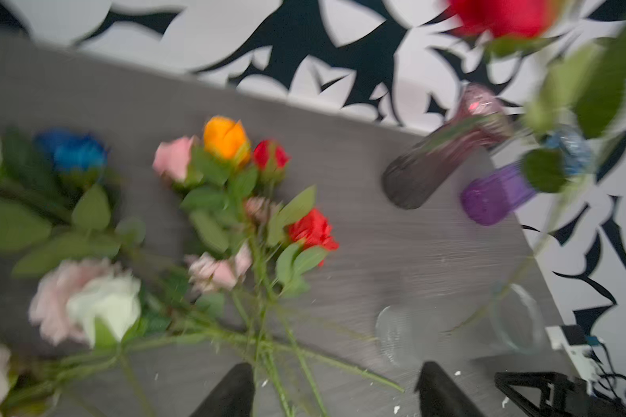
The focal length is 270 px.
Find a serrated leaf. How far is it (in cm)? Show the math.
Position in the image: (91, 214)
Opposite edges: (83, 228), (105, 193)
Size in the image = √((105 - 83)² + (228 - 193)²) = 41 px
Actual size ≈ 4.4 cm
Depth = focal length · actual size / size in the image = 270 · 4.4 / 41 = 29.0 cm
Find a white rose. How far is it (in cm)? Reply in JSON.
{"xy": [107, 298], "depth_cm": 23.7}
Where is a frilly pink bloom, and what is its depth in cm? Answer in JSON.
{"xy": [62, 283], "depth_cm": 24.2}
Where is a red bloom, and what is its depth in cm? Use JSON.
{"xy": [261, 152], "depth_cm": 38.2}
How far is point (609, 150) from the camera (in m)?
0.615
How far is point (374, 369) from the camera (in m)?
0.389
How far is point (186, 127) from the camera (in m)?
0.416
